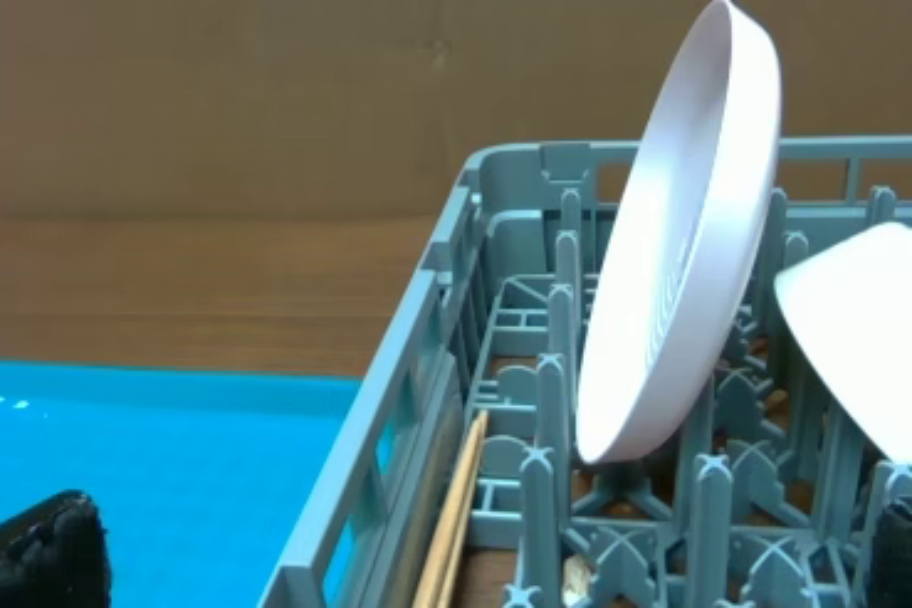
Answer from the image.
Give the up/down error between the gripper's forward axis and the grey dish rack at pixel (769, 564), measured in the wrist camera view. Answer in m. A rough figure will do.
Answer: 0.14m down.
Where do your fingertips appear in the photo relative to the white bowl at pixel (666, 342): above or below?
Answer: Below.
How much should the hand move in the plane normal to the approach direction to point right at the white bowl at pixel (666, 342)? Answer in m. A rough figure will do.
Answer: 0.05m right / 0.06m down.
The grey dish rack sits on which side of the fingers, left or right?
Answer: Right.
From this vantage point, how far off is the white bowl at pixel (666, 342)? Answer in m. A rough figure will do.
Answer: 0.24m.
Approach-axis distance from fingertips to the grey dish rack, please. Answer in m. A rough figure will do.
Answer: 0.13m.
